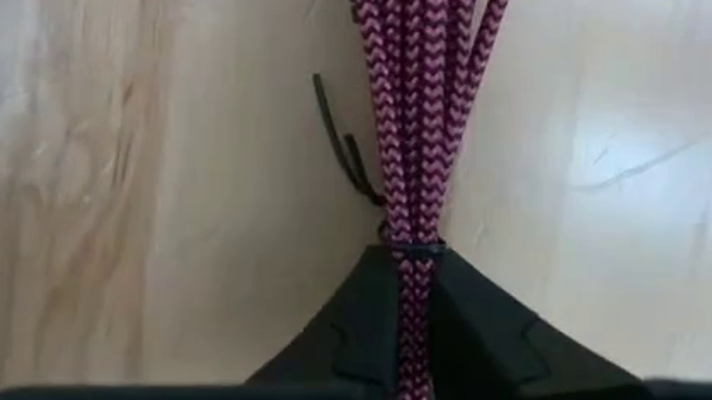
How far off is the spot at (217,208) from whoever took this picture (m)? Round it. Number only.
0.10
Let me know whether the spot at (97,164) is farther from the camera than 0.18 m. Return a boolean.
False
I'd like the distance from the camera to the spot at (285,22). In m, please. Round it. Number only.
0.10
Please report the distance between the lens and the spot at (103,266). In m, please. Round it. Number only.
0.09
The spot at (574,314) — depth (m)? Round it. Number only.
0.13
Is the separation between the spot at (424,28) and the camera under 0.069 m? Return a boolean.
False
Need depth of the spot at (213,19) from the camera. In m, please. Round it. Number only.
0.09
